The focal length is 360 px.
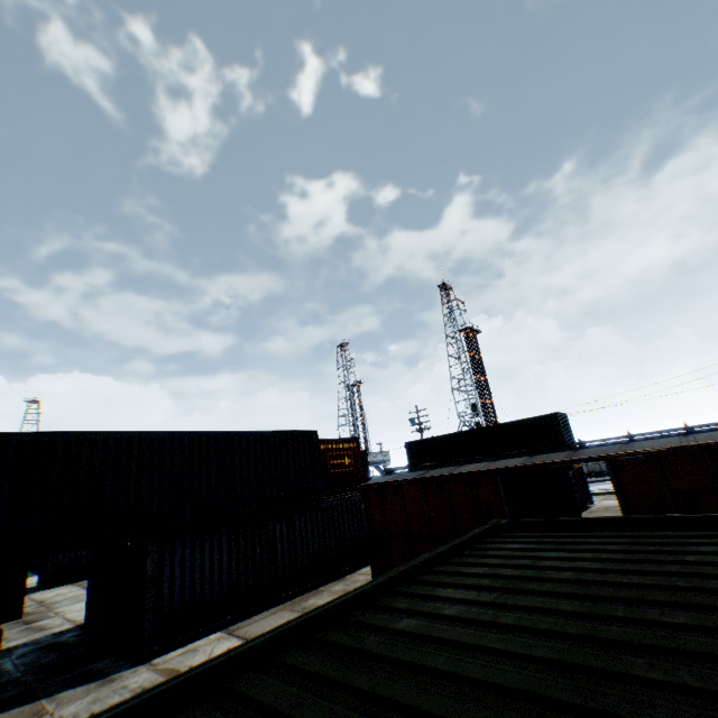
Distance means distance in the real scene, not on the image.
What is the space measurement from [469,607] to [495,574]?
0.69 meters

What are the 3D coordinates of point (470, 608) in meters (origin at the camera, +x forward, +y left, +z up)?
(2.39, -0.74, -1.66)

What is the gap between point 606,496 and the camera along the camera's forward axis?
84.9ft

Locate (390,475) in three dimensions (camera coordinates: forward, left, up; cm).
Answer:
(1358, -121, -439)

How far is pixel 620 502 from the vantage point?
26.5ft

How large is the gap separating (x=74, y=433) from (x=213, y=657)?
10.4m

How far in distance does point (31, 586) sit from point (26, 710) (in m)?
21.7

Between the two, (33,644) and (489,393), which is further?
(489,393)

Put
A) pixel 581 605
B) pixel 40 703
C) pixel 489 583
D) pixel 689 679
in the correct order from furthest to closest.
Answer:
pixel 40 703
pixel 489 583
pixel 581 605
pixel 689 679

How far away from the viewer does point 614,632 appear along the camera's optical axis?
185 cm

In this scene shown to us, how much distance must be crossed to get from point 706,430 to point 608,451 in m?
2.18

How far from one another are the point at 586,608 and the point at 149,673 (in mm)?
11052

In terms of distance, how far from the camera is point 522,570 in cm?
302

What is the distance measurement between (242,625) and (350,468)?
1021cm

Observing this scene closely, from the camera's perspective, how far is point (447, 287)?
66.4 metres

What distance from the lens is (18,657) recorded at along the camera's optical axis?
10977 mm

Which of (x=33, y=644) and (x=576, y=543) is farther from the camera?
(x=33, y=644)

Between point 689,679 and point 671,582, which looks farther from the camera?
point 671,582

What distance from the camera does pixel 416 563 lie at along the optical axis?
10.9 feet

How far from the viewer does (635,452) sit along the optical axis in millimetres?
8031

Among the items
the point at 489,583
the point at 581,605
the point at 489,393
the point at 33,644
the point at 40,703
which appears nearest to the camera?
the point at 581,605

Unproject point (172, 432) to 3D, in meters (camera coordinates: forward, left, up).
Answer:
(11.55, 6.01, -2.37)

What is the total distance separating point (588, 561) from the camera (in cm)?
307
